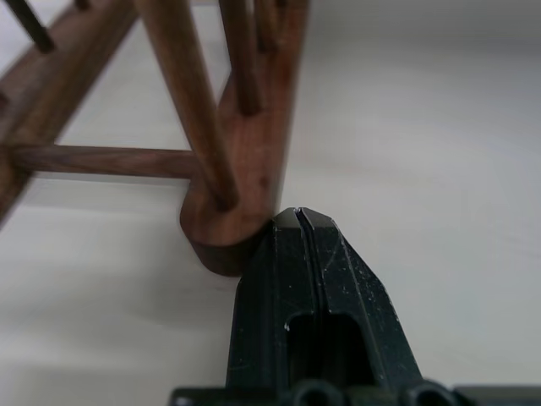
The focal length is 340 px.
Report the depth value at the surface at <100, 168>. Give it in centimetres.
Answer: Around 11.2 centimetres
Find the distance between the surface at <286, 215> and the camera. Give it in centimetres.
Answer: Around 8.9 centimetres
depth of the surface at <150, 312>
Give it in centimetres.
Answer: Around 9.3 centimetres
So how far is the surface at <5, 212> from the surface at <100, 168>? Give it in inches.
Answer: Around 1.4 inches
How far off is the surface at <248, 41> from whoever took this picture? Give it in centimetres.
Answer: Around 9.7 centimetres
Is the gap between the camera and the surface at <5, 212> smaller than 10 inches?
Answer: Yes
